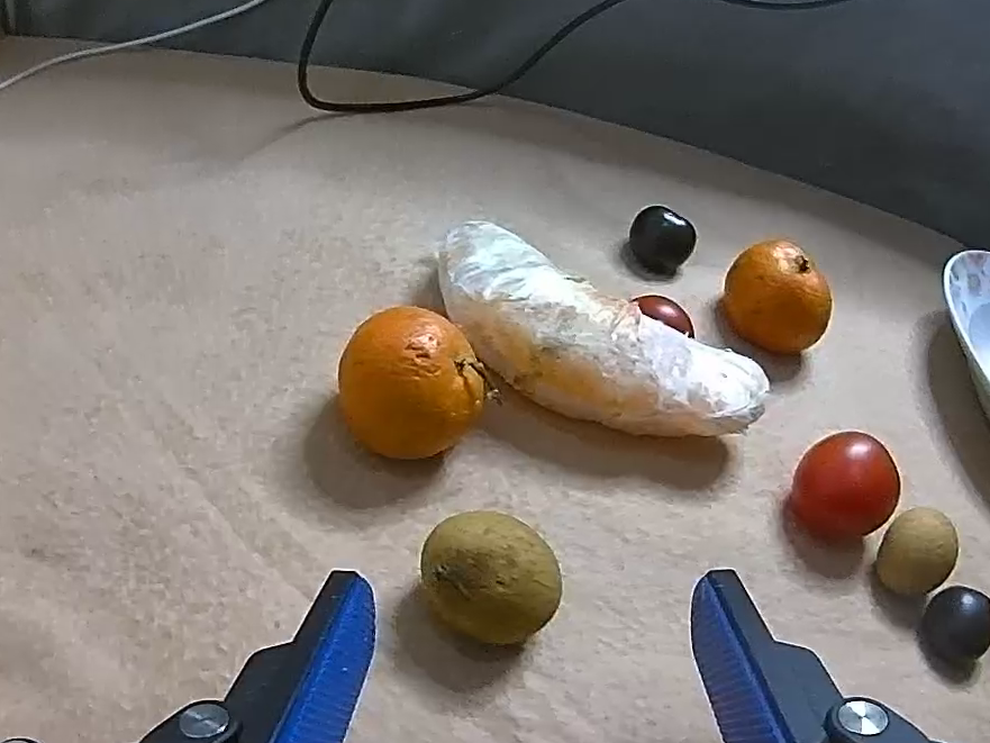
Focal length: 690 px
Which of the two, the peeled citrus segment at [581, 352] or the brownish-green round fruit at [488, 564], is physically smaller?
the brownish-green round fruit

To get the brownish-green round fruit at [488, 564] onto the big orange at [407, 377], is the required image direction down or up?
up

The tomato at [843, 489] doesn't move. Which way, right or left, does the big orange at [407, 377] need to travel in the image to reach it?
right

Toward the peeled citrus segment: must the tomato at [843, 489] shift left or right in the frame?
left

